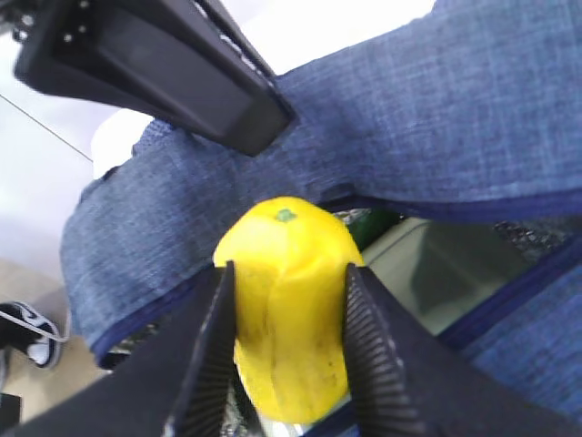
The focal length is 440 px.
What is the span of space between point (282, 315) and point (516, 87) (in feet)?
0.264

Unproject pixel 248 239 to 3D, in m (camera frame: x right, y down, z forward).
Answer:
(-0.011, 0.010, 0.115)

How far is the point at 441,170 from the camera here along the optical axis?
12.4 cm

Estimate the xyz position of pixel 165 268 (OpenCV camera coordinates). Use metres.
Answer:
(-0.044, 0.023, 0.154)

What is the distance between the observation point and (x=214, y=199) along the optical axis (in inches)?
6.08

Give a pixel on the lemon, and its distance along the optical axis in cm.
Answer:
(286, 300), 11.0 cm

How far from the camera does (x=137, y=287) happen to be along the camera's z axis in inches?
6.06

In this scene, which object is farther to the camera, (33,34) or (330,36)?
(330,36)

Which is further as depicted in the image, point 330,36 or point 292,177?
point 330,36

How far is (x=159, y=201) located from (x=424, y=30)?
3.97 inches

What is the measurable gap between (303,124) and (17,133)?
872 mm

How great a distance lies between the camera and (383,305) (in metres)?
0.094

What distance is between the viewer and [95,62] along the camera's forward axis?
120 millimetres

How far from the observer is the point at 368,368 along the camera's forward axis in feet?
0.299

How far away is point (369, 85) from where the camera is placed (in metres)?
0.126

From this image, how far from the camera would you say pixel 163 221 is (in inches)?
6.14

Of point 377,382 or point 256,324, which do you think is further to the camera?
point 256,324

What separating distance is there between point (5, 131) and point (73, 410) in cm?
93.0
